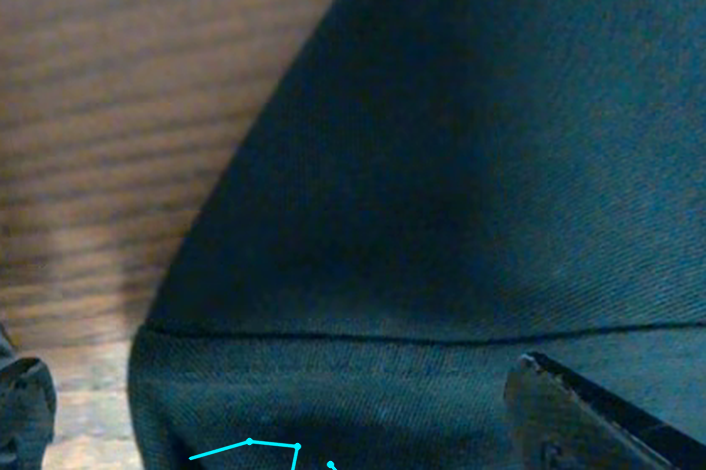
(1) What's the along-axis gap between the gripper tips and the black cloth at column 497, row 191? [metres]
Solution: 0.030 metres
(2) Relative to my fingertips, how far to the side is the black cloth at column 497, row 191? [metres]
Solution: Right by 0.045 metres
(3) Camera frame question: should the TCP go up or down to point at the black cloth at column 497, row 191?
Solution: Up
